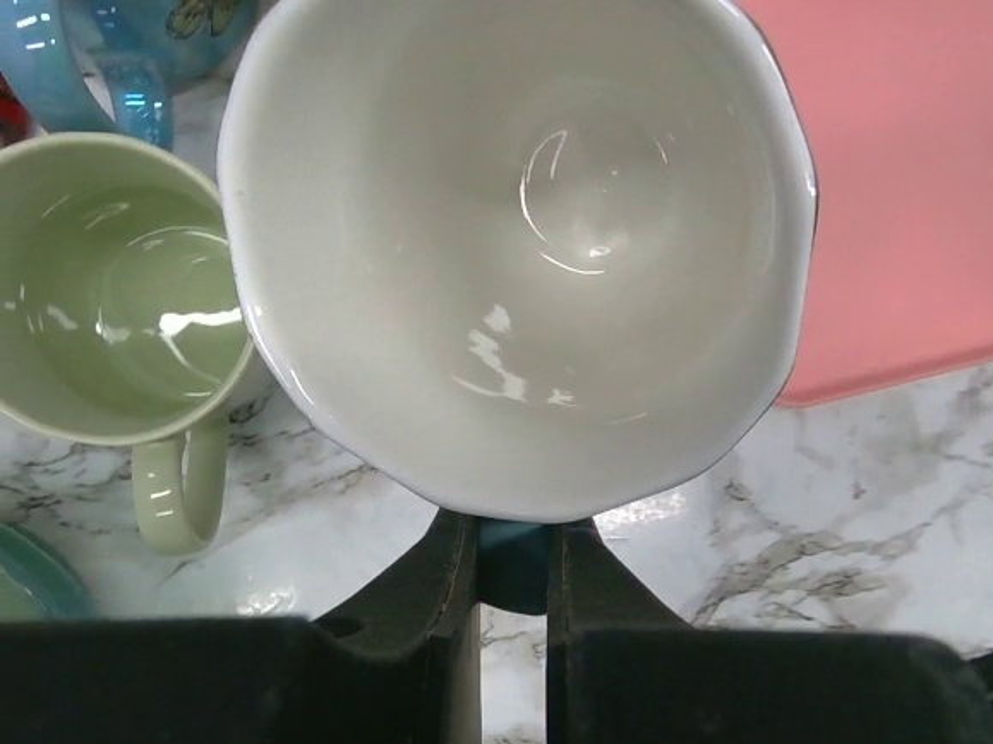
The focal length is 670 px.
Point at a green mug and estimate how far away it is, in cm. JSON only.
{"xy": [127, 350], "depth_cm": 26.8}
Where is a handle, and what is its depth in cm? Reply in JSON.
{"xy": [177, 510], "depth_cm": 20.5}
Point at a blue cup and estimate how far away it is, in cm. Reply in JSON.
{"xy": [150, 47], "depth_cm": 22.8}
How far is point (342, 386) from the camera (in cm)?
10.5
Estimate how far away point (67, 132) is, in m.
0.183
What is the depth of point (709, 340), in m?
0.110
